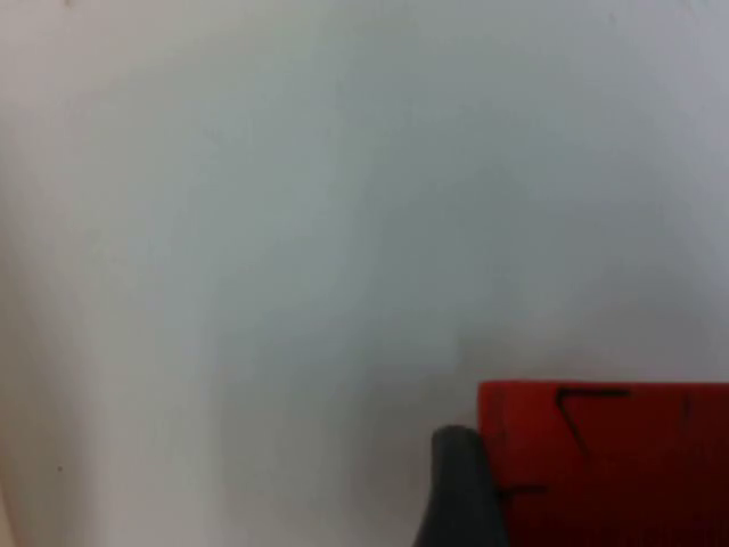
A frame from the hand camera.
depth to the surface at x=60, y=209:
20 centimeters
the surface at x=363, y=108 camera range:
19 centimeters
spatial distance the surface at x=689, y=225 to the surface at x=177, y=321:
13 centimeters
